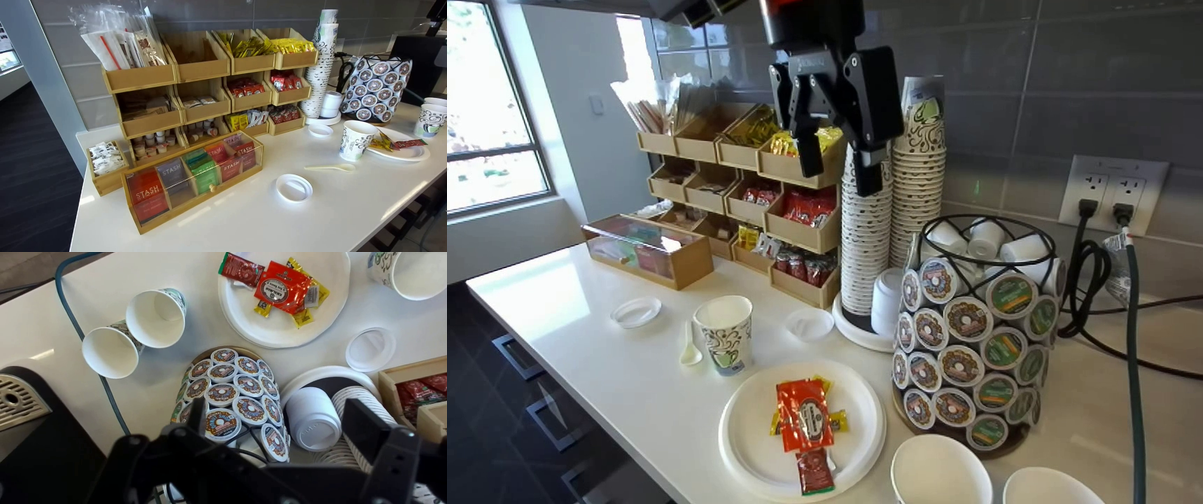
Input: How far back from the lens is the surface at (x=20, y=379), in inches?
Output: Looks like 20.7 in.
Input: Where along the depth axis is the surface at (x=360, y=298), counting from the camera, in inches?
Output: I'd say 18.4 in.
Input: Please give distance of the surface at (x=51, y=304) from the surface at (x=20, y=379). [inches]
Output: roughly 6.7 in
